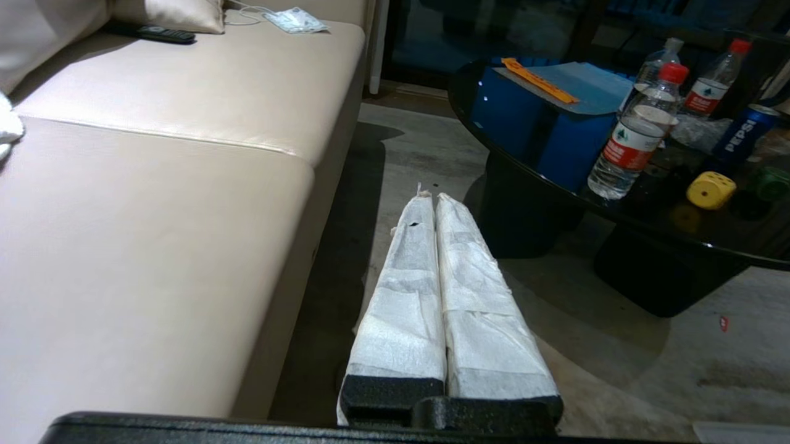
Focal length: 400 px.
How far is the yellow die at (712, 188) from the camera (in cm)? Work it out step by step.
Actual span ≈ 6.3 cm
Endpoints: (697, 206), (723, 176)
Span in pixels = √((723 - 697)² + (206 - 176)²) = 40 px
Depth = focal length · actual span / span in pixels = 400 · 6.3 / 40 = 63.0 cm
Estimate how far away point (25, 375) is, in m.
0.309
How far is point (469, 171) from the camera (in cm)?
151.4
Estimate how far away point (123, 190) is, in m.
0.495
